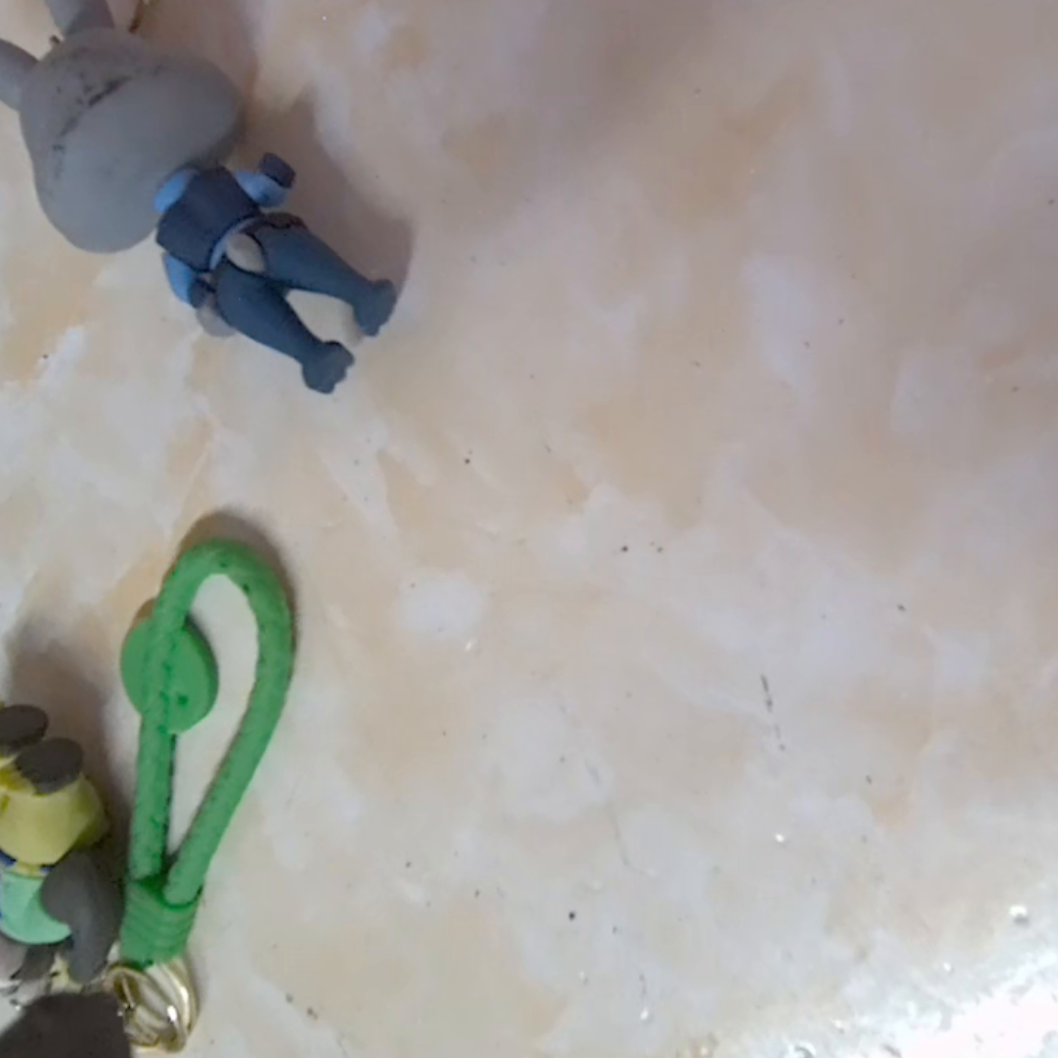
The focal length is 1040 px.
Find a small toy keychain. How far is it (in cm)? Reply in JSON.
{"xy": [127, 112], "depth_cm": 15.8}
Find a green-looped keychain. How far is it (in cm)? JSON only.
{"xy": [169, 661], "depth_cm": 20.5}
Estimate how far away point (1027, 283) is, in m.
0.137
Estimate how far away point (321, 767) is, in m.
0.200
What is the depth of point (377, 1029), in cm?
20.6
